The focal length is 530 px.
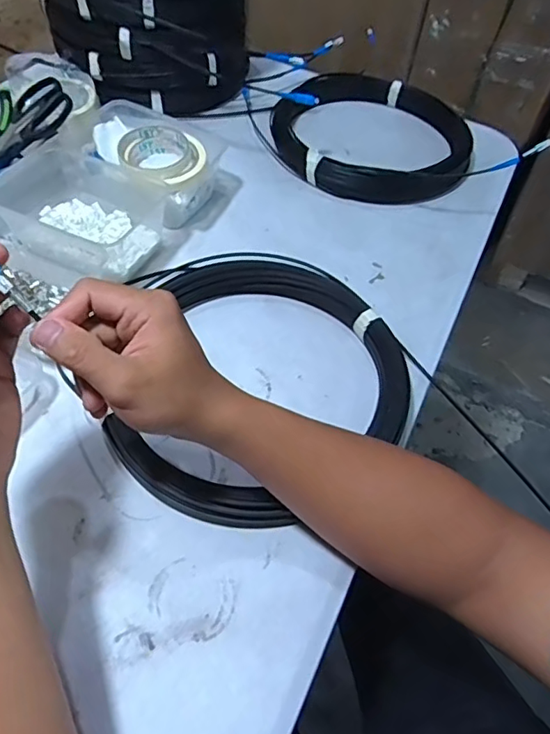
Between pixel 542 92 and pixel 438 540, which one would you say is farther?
pixel 542 92

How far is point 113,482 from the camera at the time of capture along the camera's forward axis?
1.502 ft

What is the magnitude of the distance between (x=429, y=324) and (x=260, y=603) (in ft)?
1.112

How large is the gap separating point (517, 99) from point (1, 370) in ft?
4.421

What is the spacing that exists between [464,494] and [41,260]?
0.498 meters

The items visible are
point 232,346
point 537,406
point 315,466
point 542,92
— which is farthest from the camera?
point 537,406

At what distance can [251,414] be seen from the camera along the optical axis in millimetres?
352

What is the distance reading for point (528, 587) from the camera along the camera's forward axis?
347mm

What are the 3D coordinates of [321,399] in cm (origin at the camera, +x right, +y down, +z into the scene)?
(4.5, 3.1, 51.6)

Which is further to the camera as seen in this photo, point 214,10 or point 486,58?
point 486,58

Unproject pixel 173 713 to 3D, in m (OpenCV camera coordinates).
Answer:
(-0.069, 0.233, 0.360)

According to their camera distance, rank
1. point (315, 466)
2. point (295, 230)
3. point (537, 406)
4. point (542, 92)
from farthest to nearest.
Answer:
point (537, 406), point (542, 92), point (295, 230), point (315, 466)

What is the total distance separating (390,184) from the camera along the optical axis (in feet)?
2.140

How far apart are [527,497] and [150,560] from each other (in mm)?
1126

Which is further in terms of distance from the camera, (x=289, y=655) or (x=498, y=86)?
(x=498, y=86)

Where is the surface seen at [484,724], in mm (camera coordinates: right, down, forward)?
(205, 349, 522)

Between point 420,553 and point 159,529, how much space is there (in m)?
0.206

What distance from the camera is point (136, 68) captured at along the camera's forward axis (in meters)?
0.730

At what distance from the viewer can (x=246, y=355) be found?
54.5 cm

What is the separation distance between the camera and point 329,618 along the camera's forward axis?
1.311 feet

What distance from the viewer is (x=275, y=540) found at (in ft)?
1.420

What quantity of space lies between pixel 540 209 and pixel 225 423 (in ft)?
4.538

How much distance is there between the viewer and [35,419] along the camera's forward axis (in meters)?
0.490
